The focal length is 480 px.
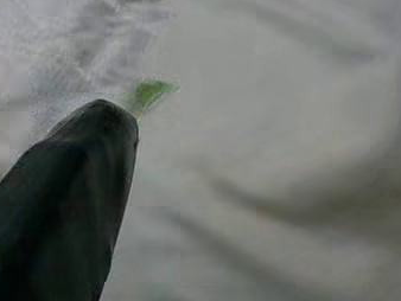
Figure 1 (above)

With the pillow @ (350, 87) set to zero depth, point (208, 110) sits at 4.6 cm.
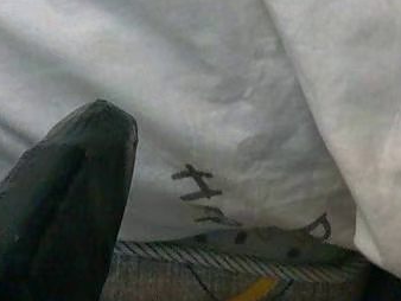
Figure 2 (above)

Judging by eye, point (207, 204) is 20.5 cm from the camera.
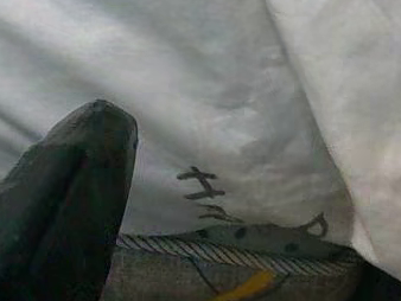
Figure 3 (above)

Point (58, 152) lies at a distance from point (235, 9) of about 11.3 cm.
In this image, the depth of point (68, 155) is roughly 7.5 cm.
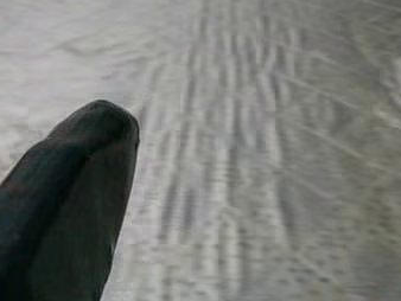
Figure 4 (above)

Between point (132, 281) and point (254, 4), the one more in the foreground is point (132, 281).
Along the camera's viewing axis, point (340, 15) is 100.1 cm out.
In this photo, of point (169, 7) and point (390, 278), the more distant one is point (169, 7).
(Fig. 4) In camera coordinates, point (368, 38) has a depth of 90.9 cm.
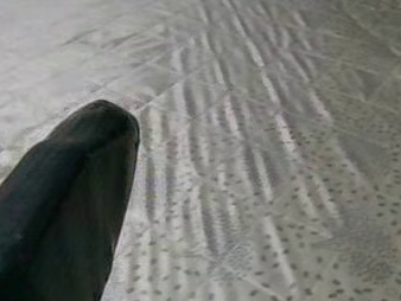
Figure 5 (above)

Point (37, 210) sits 6.5 cm from the camera.
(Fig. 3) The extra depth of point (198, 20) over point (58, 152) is 9.6 cm.
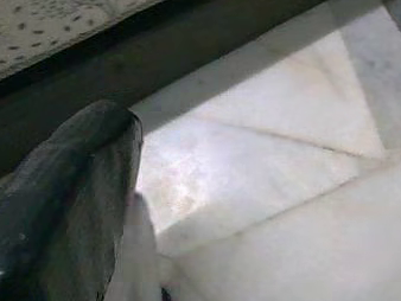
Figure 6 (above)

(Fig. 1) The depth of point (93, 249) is 8.1 cm.
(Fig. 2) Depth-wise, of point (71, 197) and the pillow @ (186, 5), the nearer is point (71, 197).
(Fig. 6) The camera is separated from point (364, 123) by 63.5 cm.
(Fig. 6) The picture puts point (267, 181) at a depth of 62.0 cm.
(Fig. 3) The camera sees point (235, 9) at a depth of 17.1 cm.
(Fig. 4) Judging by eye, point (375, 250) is 53.9 cm from the camera.
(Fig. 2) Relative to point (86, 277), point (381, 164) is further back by 7.9 cm.
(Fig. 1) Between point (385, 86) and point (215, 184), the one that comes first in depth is point (385, 86).
